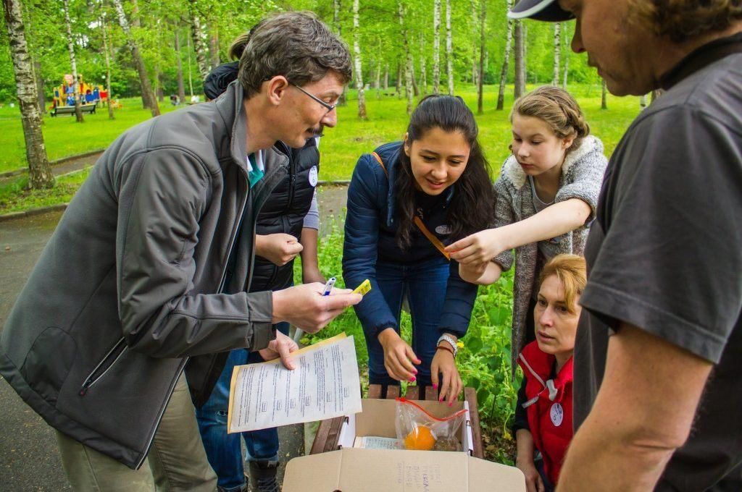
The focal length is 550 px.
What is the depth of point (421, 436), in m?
2.107
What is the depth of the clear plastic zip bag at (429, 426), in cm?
218.9
